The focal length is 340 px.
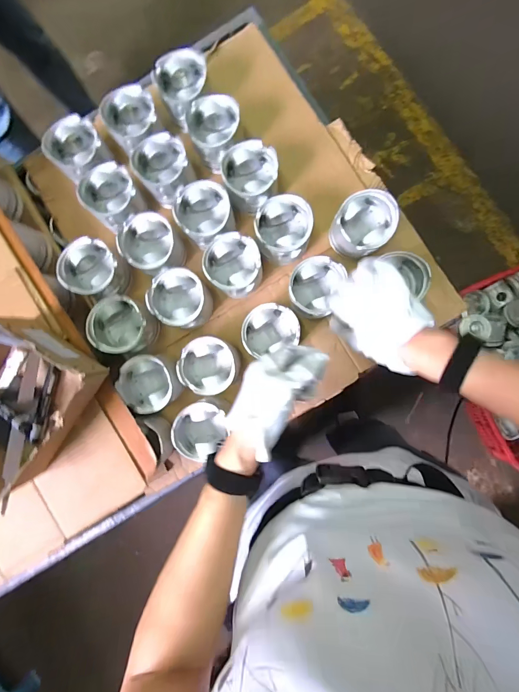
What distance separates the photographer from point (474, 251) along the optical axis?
48.81 inches

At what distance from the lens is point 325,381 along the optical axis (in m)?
0.62

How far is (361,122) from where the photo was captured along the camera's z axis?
132.9 cm

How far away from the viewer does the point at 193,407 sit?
0.56 meters

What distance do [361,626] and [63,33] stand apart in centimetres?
193.6

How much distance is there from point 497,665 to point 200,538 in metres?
0.24

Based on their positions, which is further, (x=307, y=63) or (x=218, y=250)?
(x=307, y=63)

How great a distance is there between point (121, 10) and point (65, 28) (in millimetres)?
245

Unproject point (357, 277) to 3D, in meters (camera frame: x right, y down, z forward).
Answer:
(0.130, -0.091, 0.444)

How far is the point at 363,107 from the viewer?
4.210 ft

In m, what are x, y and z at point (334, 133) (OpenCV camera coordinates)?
(0.141, -0.399, 0.628)

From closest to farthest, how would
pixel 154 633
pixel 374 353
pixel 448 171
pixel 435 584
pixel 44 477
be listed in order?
pixel 435 584, pixel 154 633, pixel 374 353, pixel 44 477, pixel 448 171

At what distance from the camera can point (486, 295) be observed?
3.887 feet

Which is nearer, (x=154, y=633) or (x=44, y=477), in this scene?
(x=154, y=633)

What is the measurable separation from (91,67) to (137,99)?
1.19 metres

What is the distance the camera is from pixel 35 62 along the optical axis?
0.92 m

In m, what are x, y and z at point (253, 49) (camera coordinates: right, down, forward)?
(-0.010, -0.564, 0.632)

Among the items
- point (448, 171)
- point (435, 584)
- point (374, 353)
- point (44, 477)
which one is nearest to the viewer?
point (435, 584)

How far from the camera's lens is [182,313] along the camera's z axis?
555 mm

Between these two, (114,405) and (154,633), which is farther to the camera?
(114,405)

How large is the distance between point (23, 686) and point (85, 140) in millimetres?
1755

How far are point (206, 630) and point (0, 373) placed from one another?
46.4 centimetres

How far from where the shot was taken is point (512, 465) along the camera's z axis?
1.15 meters
